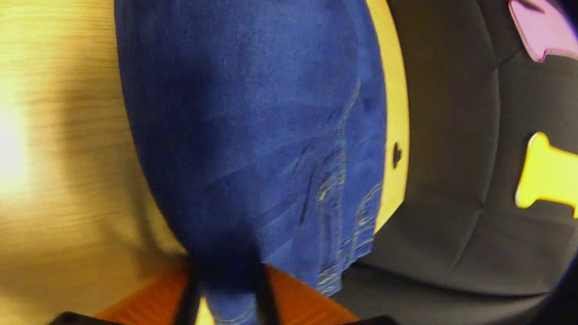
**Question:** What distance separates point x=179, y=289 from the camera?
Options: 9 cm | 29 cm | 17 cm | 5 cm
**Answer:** 9 cm

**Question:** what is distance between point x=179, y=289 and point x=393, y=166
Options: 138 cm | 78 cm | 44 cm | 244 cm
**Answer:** 44 cm

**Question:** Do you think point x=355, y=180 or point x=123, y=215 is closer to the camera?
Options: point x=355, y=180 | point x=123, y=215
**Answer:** point x=123, y=215

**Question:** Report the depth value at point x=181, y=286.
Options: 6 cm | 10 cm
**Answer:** 10 cm

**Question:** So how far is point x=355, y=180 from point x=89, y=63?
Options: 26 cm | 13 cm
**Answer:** 26 cm

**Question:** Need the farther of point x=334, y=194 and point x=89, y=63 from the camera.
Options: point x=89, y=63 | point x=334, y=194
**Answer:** point x=334, y=194

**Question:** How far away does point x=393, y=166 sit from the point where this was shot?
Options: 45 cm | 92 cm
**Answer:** 45 cm

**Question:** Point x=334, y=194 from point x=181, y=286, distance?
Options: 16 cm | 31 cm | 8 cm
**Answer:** 16 cm

